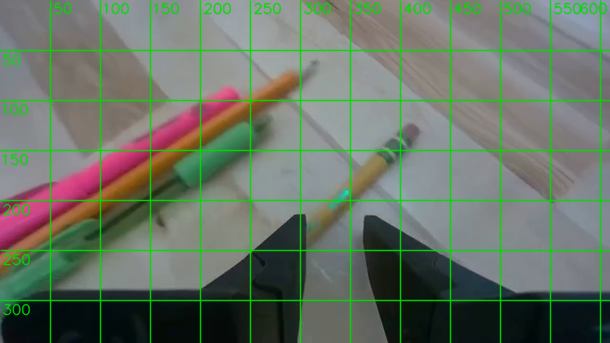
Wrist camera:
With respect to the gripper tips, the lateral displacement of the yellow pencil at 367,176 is 0.6 inches right.
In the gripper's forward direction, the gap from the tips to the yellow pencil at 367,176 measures 0.8 inches.
